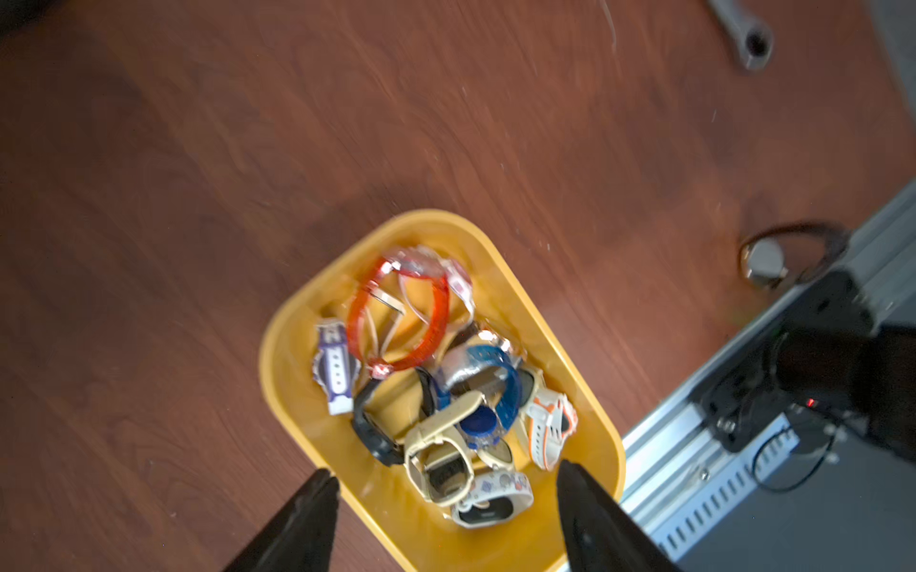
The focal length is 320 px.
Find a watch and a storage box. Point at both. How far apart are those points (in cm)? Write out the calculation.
Watch: at (437, 454), depth: about 24.2 cm
Storage box: at (427, 543), depth: about 24.2 cm
Offset across the image: about 6.3 cm
Depth offset = 24.2 - 24.2 = 0.0 cm
Distance = sqrt(offset across the image^2 + depth offset^2) = sqrt(6.3^2 + 0.0^2) = 6.3 cm
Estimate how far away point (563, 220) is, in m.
0.281
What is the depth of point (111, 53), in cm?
22.8
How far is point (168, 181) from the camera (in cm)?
23.7
